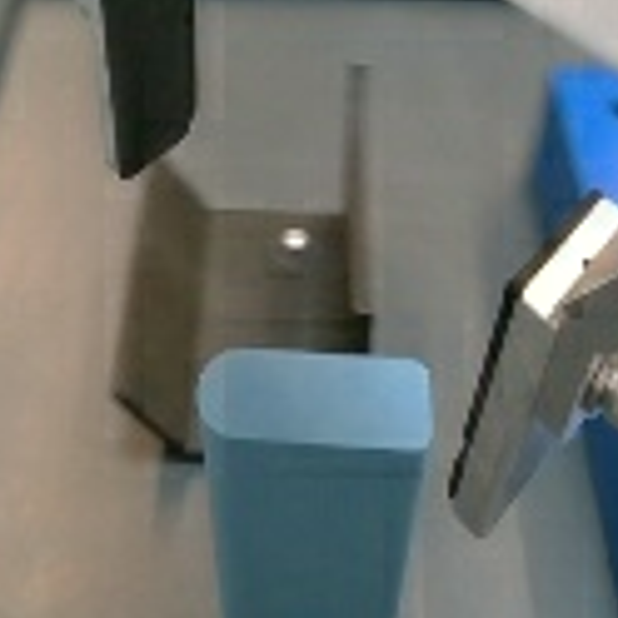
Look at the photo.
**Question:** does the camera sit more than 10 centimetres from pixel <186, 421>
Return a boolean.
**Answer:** True

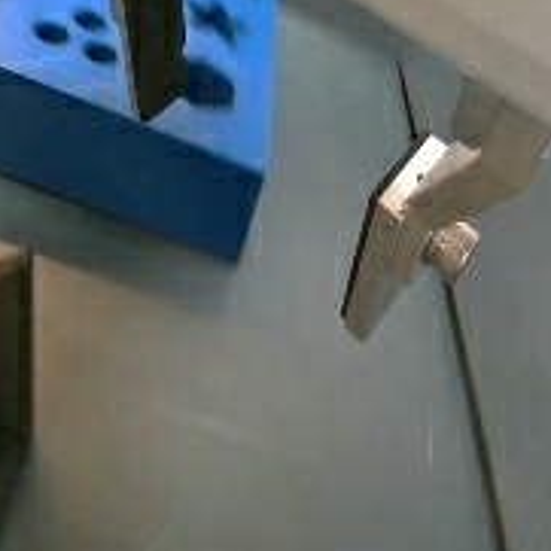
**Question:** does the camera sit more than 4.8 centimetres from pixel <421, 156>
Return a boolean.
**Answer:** True

